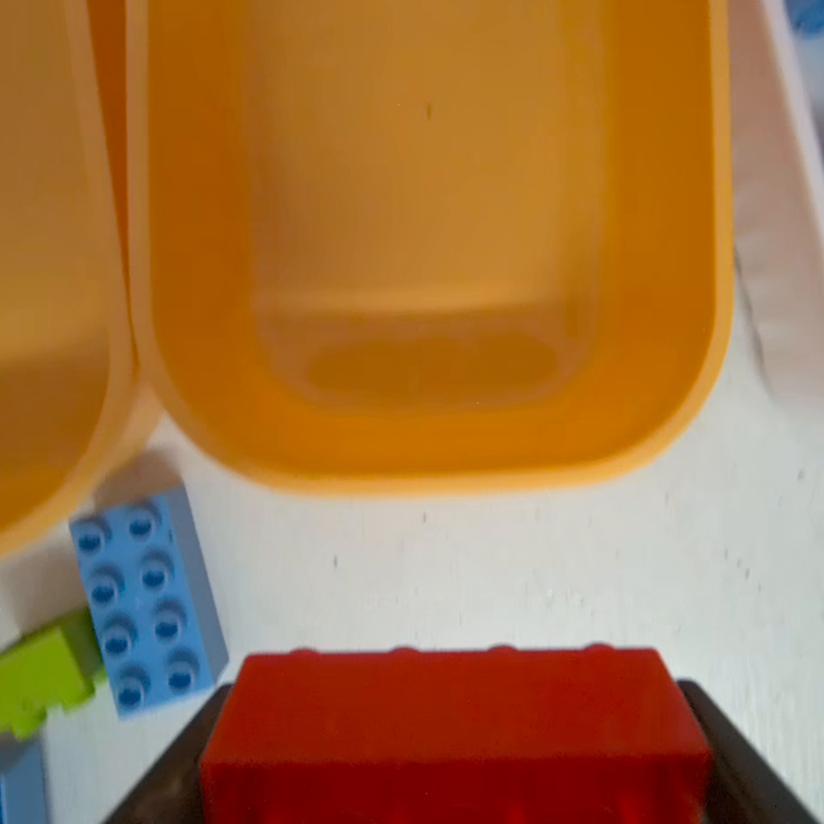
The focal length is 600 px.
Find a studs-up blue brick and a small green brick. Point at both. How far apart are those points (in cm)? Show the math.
Studs-up blue brick: pixel (141, 561), depth: about 19.8 cm
Small green brick: pixel (46, 670), depth: about 18.5 cm
Gap across the image: about 3.6 cm
Depth gap = 19.8 - 18.5 = 1.3 cm
Straight-line distance = sqrt(gap across the image^2 + depth gap^2) = sqrt(3.6^2 + 1.3^2) = 3.8 cm
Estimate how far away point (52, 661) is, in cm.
18.5
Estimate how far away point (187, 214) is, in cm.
17.5
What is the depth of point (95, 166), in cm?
15.4
